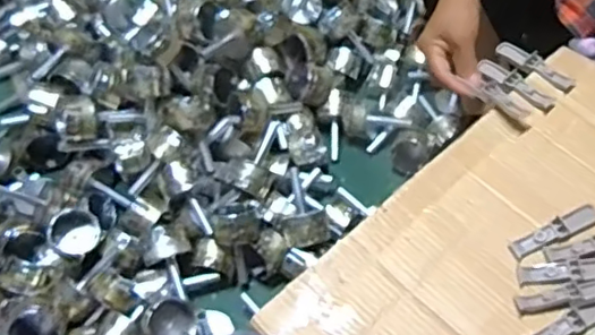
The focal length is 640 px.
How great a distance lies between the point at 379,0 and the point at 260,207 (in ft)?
1.446

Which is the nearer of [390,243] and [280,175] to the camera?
[390,243]

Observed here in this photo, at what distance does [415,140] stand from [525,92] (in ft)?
0.938

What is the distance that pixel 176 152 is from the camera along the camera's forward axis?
35.08 inches

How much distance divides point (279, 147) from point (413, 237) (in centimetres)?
40.1

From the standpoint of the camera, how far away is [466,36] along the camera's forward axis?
692 millimetres

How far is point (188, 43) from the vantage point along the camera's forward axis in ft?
3.229

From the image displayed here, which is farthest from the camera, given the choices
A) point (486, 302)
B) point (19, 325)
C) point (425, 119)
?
point (425, 119)

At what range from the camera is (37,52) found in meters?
1.030

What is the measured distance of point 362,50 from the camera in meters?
1.068

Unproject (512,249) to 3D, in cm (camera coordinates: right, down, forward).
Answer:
(20.8, 7.9, 59.7)

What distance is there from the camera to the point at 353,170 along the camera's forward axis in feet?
3.339

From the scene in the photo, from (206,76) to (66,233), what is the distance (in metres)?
0.301

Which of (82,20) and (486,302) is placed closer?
(486,302)

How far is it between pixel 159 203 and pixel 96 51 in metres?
0.269

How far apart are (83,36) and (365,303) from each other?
677 mm

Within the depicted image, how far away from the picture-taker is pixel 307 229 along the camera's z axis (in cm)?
84.3

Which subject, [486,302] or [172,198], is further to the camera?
[172,198]

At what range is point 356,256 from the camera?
602 millimetres

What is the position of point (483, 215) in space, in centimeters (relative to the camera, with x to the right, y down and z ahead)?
(18.5, 4.8, 62.0)

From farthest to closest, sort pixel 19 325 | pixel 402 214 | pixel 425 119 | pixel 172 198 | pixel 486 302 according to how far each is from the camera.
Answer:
pixel 425 119 → pixel 172 198 → pixel 19 325 → pixel 402 214 → pixel 486 302

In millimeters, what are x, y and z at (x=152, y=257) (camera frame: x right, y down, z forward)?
(-188, 119, 854)

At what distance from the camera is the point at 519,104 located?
2.276 ft
